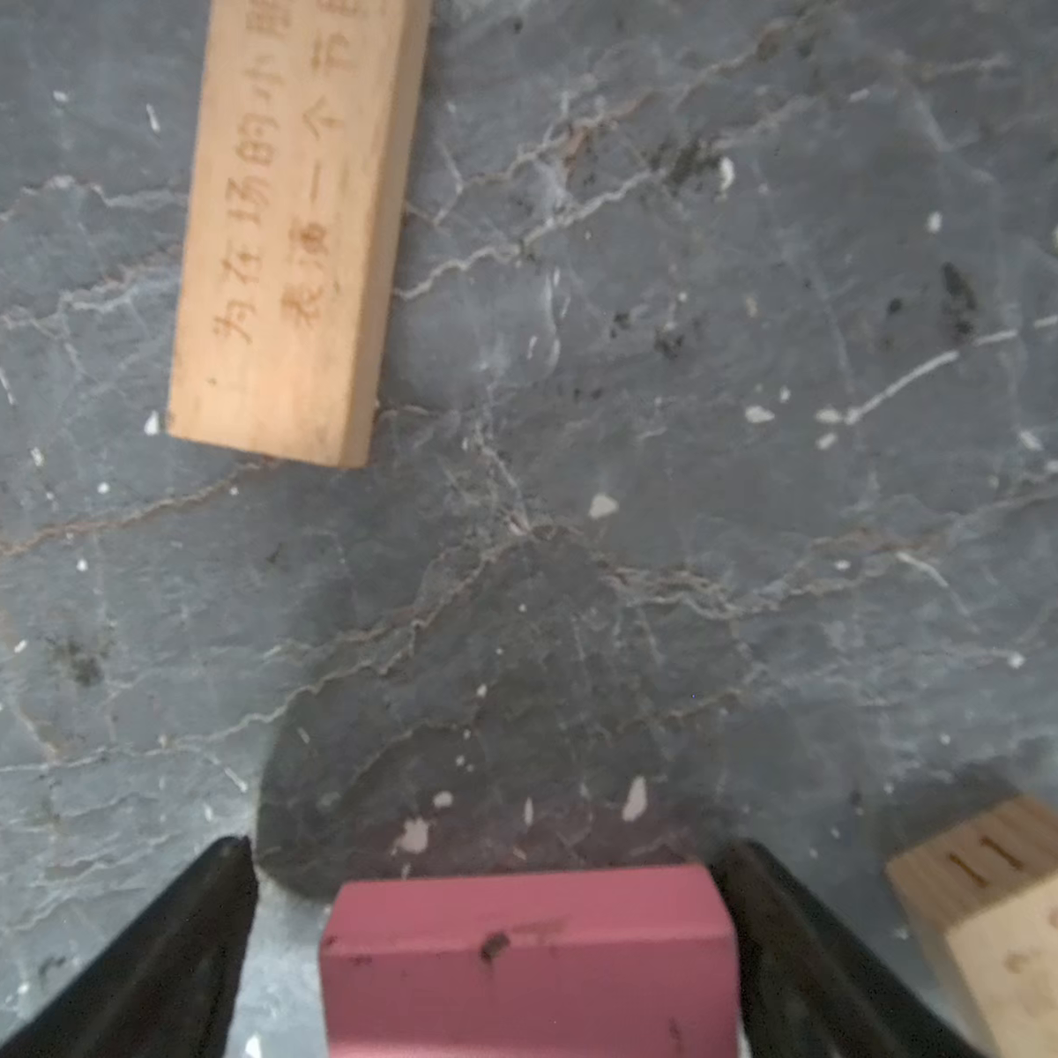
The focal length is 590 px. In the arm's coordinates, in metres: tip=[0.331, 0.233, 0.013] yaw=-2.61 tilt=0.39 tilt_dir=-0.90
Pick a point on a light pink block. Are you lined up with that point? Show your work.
Light pink block: at (528, 951)
Going straight down, the gripper lands at: (499, 867)
Error right in the image: about 0.005 m
Error up in the image: about -0.001 m
Image right, in the arm's axes = (cos(yaw), sin(yaw)) = (cos(-2.61), sin(-2.61)) = (-0.862, -0.507)
Image up, in the arm's axes = (-sin(yaw), cos(yaw)) = (0.507, -0.862)
Move = error right * image right + error up * image up = 0.005 * (-0.862, -0.507) + (-0.001) * (0.507, -0.862) = (-0.005, -0.002) m
New position = tip + move = (0.331, 0.233) + (-0.005, -0.002) = (0.326, 0.231) m
Distance to move = sqrt((-0.005)^2 + (-0.002)^2) = 0.005 m
Lined up (within 0.02 m)? 0.005 < 0.02, so yes
